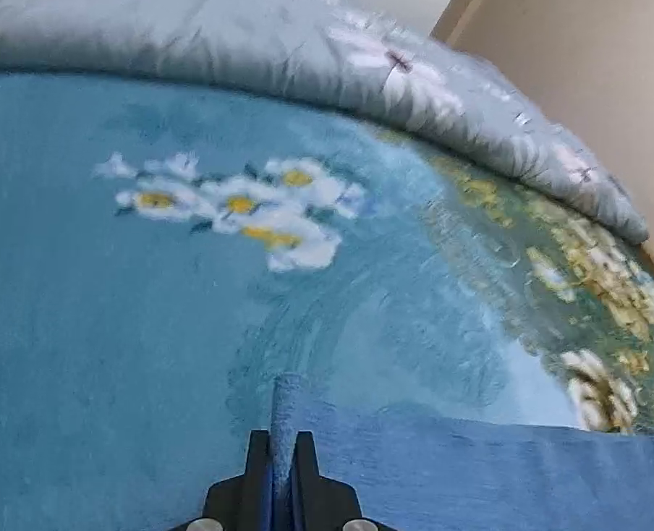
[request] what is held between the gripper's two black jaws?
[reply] a piece of blue fabric
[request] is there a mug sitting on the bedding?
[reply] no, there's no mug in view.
[request] Along the viewing direction, how far away is the flowered bedspread seen at (14,286)?
[reply] 19.5 centimetres
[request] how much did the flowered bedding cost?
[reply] can't tell from the photo
